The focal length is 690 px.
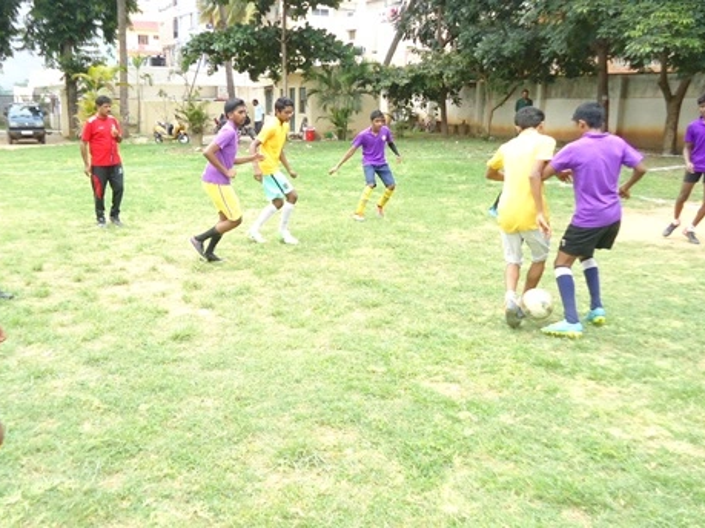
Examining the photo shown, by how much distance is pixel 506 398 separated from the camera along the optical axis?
4050mm

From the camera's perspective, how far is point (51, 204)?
421 inches

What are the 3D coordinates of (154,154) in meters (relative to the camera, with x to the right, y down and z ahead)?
(-5.86, -3.25, 20.15)

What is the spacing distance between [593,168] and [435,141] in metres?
19.7

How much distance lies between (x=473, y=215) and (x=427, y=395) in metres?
6.41

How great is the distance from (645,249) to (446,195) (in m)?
4.26

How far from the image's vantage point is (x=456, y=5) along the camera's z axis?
2395 centimetres

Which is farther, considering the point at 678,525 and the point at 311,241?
the point at 311,241

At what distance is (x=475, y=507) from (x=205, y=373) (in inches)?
77.6

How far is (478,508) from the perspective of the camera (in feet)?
9.68

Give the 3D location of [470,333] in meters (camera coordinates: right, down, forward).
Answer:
(0.86, 0.51, 5.17)

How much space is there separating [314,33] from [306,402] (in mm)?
21928

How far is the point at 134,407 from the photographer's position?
12.4ft

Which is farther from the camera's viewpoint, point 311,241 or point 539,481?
point 311,241

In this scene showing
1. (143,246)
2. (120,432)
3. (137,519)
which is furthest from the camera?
(143,246)

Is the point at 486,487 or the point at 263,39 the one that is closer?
the point at 486,487

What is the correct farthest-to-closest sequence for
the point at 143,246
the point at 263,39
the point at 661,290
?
the point at 263,39, the point at 143,246, the point at 661,290

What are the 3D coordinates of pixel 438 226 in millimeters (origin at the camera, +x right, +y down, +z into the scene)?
(1126, -497, 9310)

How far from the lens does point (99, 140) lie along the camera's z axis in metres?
8.33

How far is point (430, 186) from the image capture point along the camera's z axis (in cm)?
1303

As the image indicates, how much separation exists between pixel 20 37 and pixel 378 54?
54.2 feet

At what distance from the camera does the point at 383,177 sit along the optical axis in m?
9.72

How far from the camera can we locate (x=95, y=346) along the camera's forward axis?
4.72 meters
